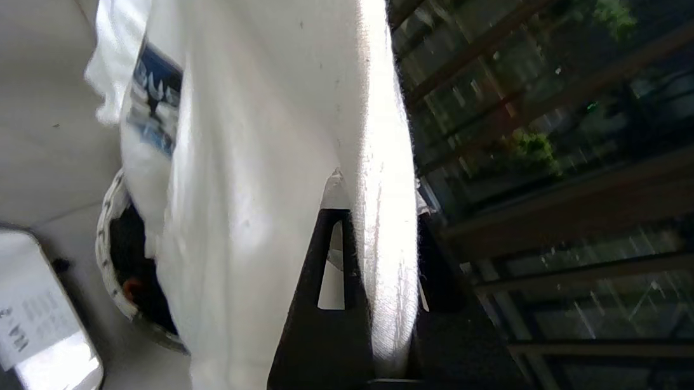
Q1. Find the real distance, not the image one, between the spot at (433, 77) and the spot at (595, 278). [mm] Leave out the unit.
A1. 415

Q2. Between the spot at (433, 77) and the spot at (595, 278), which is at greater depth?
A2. spot at (433, 77)

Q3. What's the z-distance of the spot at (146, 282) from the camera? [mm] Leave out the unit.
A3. 577

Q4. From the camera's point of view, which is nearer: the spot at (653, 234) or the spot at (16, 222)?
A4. spot at (653, 234)

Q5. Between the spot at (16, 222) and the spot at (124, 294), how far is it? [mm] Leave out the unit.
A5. 332

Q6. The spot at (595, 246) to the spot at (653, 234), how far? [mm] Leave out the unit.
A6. 79

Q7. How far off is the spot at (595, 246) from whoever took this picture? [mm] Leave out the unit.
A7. 618

